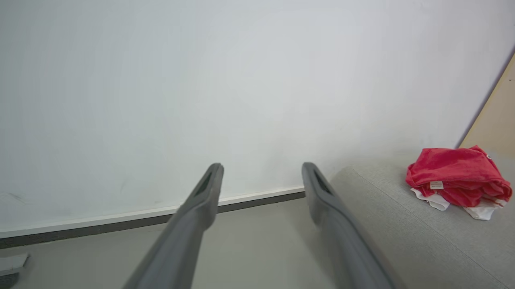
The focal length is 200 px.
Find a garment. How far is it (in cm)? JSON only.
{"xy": [455, 172], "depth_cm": 40.5}
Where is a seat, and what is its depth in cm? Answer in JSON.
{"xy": [386, 217], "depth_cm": 47.4}
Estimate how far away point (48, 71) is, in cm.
39.0
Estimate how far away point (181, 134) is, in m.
0.571
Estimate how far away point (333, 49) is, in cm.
62.9
